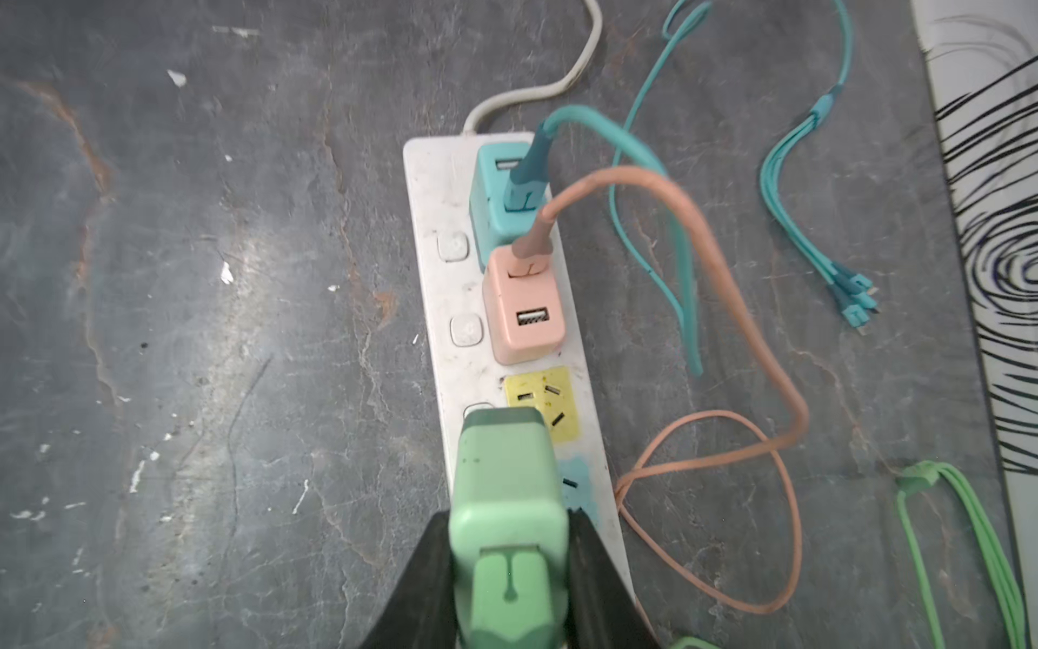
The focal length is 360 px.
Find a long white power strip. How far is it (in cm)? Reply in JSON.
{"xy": [470, 375], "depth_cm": 17.8}
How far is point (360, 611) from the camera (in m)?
0.176
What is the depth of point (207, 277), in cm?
19.4
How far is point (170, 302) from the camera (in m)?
0.188
